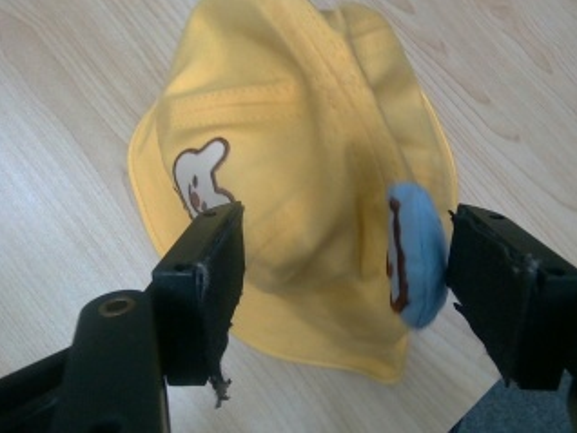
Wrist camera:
Question: right or left: where does the blue ear have to go to get to the yellow hat?
Answer: left

Question: When the blue ear is moved over to the yellow hat, does it end up farther from the camera or closer to it?
Answer: farther

Question: Which direction on screen, down or up, brings the yellow hat to the blue ear?
Answer: down

